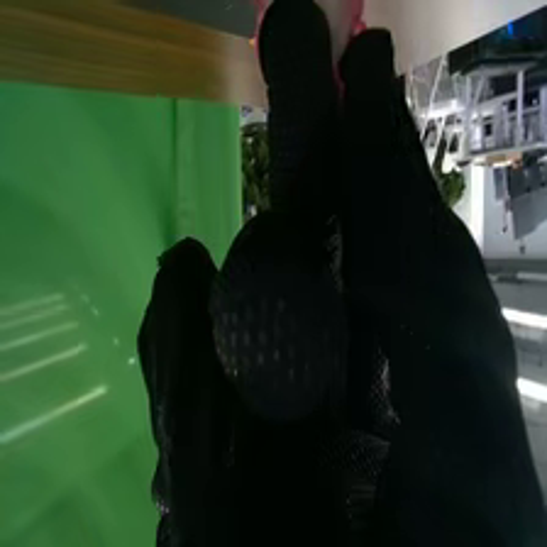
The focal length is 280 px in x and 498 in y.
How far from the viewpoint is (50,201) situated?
0.843 meters

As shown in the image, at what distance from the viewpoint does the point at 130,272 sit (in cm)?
103.7

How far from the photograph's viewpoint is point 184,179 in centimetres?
120.7

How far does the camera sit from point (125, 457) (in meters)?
1.041

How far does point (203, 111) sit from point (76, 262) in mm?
641

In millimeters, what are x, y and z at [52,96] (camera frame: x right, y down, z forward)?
(-688, -303, 840)

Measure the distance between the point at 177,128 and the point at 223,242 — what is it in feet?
1.199

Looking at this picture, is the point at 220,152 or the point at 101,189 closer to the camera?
the point at 101,189

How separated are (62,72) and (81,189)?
2.625ft

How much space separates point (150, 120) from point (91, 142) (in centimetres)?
22.3

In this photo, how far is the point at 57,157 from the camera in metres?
0.852

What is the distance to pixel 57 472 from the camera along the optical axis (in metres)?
0.880

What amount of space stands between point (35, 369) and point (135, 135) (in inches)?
21.31

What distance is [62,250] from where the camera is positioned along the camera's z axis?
869mm

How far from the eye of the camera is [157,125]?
1.109 meters

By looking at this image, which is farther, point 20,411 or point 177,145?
point 177,145

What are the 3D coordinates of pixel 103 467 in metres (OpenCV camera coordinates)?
(-0.620, 0.397, 0.983)

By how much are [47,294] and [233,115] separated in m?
0.886

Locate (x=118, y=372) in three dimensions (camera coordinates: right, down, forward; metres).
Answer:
(-0.583, 0.210, 1.014)

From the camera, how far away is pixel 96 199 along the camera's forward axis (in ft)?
3.076
